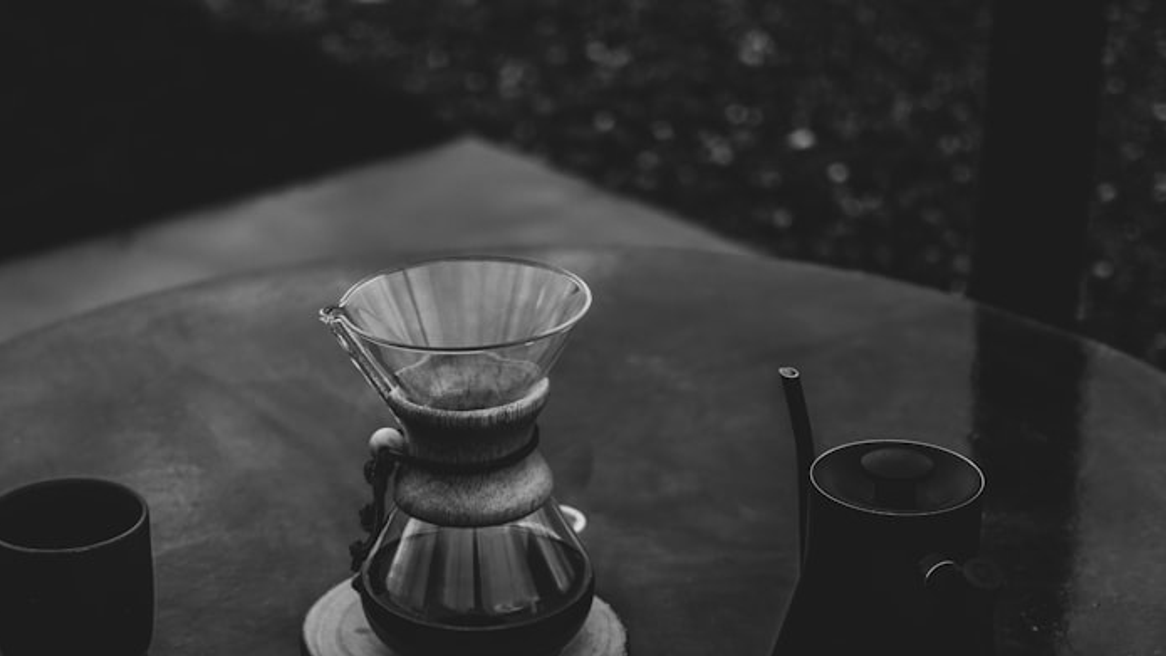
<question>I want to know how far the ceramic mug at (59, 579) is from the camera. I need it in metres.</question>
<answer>Roughly 1.423 metres</answer>
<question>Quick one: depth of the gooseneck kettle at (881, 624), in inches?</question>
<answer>Roughly 51.7 inches</answer>
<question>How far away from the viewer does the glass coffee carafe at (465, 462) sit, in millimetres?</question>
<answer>Roughly 1355 millimetres</answer>
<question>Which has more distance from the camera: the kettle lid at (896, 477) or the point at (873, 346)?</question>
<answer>The point at (873, 346)</answer>
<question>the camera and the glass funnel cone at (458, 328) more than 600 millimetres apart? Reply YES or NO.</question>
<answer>YES</answer>
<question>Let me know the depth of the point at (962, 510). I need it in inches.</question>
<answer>Roughly 51.0 inches</answer>
